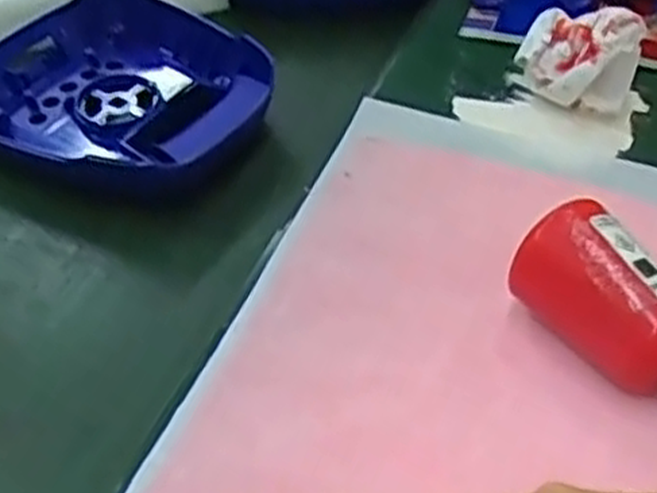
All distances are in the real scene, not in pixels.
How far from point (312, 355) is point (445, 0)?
345 millimetres

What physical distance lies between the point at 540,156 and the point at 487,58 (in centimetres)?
11.7

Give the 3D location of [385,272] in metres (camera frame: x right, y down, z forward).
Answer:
(0.033, 0.015, 0.515)

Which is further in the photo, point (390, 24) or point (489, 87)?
point (390, 24)

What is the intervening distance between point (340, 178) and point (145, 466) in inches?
8.45

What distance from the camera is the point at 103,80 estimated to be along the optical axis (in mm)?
636

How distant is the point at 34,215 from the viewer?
58.2 cm

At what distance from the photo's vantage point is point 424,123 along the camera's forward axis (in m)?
0.588

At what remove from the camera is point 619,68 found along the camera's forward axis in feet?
1.856

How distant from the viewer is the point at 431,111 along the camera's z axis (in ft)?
1.972

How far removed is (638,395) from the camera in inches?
17.33

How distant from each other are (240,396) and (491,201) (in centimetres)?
20.0

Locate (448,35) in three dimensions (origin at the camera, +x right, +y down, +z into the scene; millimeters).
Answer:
(89, -154, 671)

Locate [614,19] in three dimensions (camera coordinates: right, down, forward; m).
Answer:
(0.183, -0.145, 0.575)

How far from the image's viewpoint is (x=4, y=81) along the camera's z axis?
2.112 feet

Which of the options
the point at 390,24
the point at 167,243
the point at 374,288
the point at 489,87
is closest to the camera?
the point at 374,288

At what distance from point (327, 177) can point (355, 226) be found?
40mm

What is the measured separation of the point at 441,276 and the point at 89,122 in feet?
0.837

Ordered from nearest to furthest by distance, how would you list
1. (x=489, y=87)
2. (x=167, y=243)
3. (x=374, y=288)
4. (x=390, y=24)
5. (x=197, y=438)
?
(x=197, y=438) < (x=374, y=288) < (x=167, y=243) < (x=489, y=87) < (x=390, y=24)

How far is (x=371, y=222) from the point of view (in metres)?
0.541

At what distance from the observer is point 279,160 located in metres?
0.612

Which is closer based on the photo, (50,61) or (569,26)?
(569,26)

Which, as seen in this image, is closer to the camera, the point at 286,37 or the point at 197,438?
the point at 197,438
